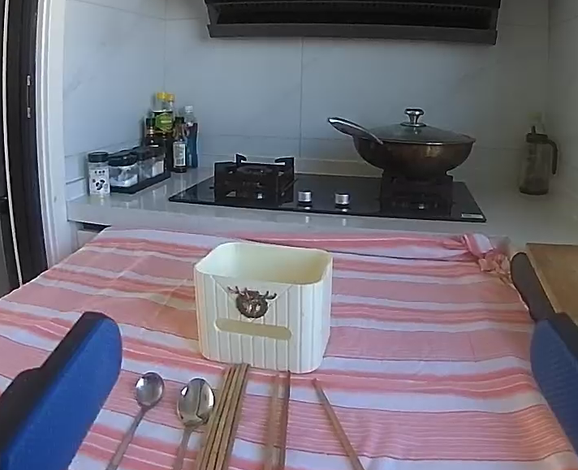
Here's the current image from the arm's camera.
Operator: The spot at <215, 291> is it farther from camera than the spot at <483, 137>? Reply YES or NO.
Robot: NO
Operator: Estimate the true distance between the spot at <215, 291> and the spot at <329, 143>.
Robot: The straight-line distance between the spot at <215, 291> and the spot at <329, 143> is 1.04 m.
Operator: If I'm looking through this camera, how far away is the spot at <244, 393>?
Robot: The z-distance from the camera to the spot at <244, 393> is 0.56 m.
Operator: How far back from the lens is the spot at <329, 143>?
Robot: The spot at <329, 143> sits 1.56 m from the camera.
